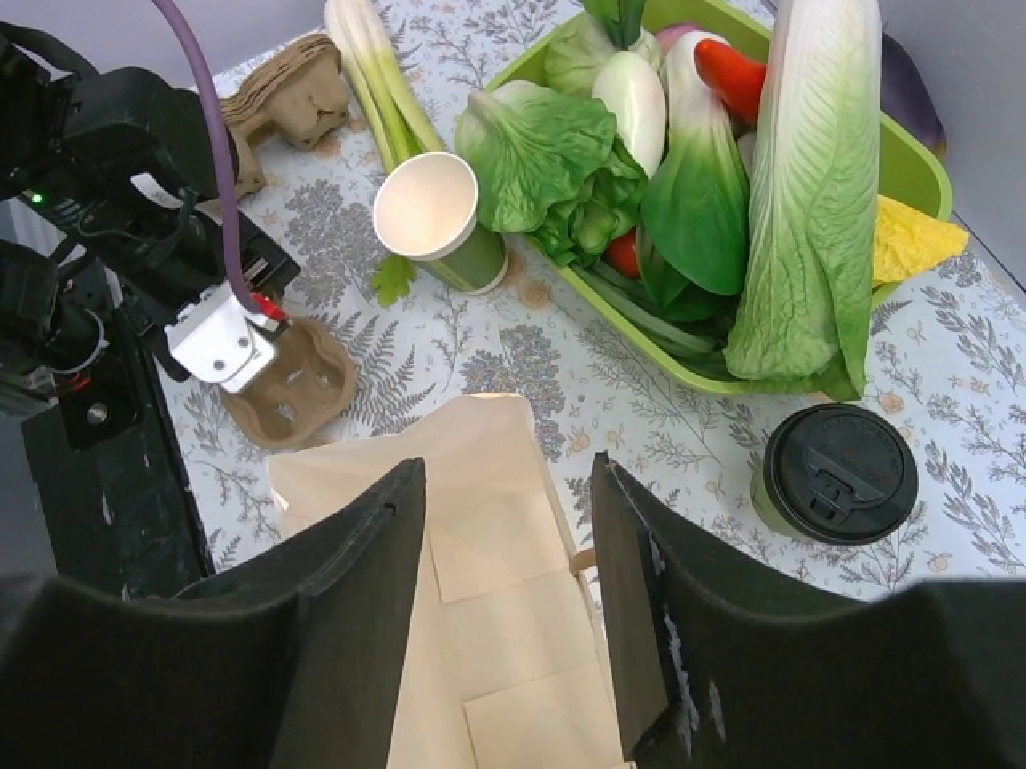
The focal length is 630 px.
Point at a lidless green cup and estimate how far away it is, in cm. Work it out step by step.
Location: (425, 204)
Edge pixels: (406, 160), (464, 292)
Size in pixels = √((464 - 406)² + (292 - 160)²) = 144 px
True size ≈ 11.6 cm
Distance from the camera = focal length · true size / size in pixels = 630 · 11.6 / 144 = 50.8 cm
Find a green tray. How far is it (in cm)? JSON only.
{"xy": [914, 177], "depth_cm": 48.9}
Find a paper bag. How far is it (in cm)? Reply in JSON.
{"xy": [507, 688], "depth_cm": 47.4}
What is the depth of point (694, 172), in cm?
45.6
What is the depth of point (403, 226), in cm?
49.2
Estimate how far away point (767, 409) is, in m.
0.516
